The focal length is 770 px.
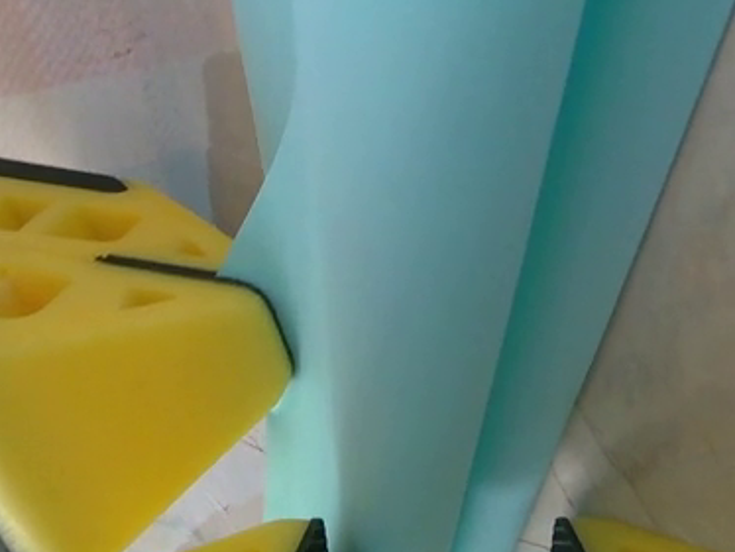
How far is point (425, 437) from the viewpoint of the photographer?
86 millimetres

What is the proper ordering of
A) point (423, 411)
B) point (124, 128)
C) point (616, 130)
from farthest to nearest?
point (124, 128)
point (423, 411)
point (616, 130)

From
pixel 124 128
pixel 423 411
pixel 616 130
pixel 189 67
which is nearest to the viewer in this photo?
pixel 616 130

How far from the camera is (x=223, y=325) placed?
94 millimetres

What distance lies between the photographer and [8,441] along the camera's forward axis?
0.274 feet

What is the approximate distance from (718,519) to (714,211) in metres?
0.03

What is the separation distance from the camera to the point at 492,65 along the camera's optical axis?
0.206 feet

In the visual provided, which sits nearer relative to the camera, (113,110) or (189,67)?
(189,67)

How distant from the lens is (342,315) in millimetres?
86

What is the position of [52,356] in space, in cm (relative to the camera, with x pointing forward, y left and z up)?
(8.4, 3.3, -0.9)

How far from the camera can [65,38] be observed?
0.531 ft

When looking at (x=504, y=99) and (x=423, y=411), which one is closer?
(x=504, y=99)

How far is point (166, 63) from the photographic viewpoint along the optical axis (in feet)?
0.43

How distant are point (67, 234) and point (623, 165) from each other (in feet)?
0.26

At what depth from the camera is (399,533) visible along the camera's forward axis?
0.311ft

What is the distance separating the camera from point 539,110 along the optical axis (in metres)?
0.06

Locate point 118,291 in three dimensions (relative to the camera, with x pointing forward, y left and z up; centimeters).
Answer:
(9.4, 2.9, -0.2)

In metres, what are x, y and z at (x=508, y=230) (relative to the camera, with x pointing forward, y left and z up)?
(0.071, -0.013, 0.004)

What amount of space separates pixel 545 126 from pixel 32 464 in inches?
2.52

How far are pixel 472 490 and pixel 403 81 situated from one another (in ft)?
0.16

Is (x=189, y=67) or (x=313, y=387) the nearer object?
(x=313, y=387)

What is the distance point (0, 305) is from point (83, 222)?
2.1cm
